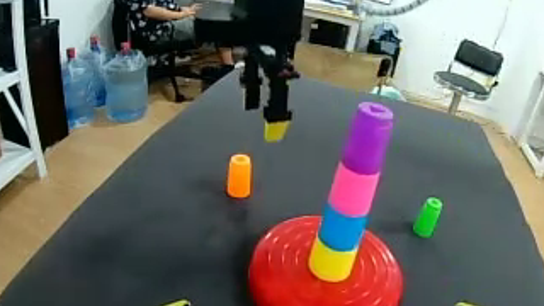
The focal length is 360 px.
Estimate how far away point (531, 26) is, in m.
2.42
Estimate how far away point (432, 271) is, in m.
0.44
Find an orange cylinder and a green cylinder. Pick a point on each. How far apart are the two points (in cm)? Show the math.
Orange cylinder: pixel (240, 175), depth ≈ 47.5 cm
Green cylinder: pixel (427, 215), depth ≈ 47.3 cm
Gap in the image plane ≈ 25.9 cm
Depth gap = 47.5 - 47.3 = 0.2 cm
Distance = √(gap in the image plane² + depth gap²) = √(25.9² + 0.2²) = 25.9 cm
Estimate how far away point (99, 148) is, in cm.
162.2
